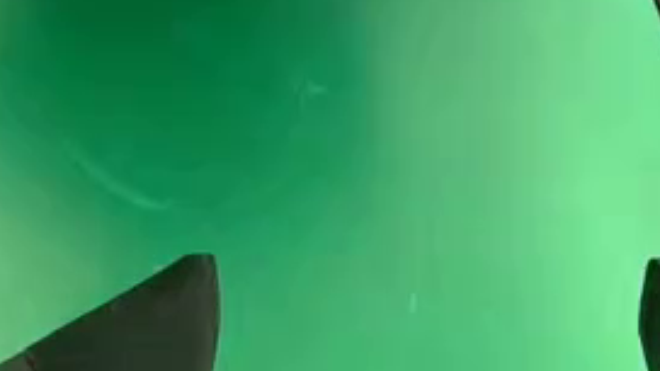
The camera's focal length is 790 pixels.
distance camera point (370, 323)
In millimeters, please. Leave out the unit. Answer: 283
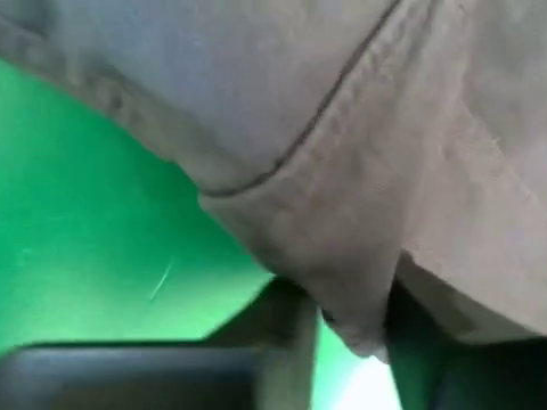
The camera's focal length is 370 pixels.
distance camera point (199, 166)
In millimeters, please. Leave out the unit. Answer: 88
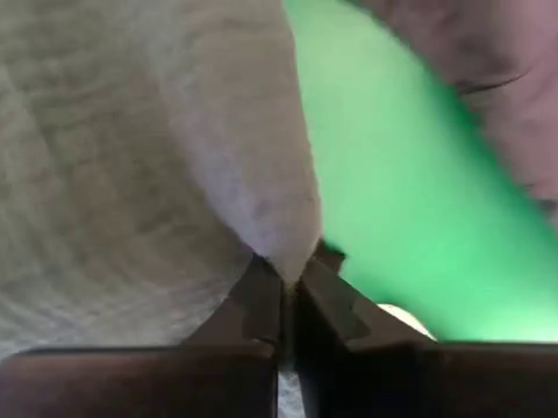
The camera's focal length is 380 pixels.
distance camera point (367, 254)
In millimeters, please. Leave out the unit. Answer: 237
